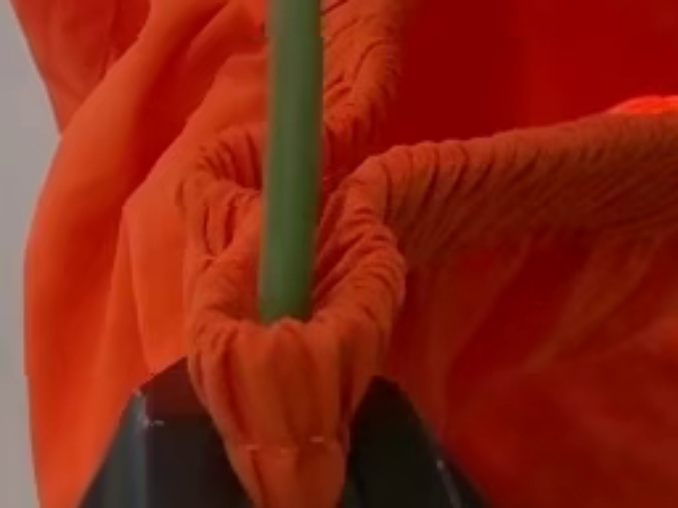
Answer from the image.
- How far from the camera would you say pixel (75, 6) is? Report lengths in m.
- 0.194 m
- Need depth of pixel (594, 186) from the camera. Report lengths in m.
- 0.092 m
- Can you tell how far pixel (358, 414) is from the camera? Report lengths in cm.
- 7.3 cm
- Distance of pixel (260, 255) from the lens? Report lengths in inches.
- 2.9 in
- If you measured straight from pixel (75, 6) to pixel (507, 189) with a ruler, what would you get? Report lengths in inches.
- 5.1 in
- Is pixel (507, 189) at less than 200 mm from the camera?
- Yes
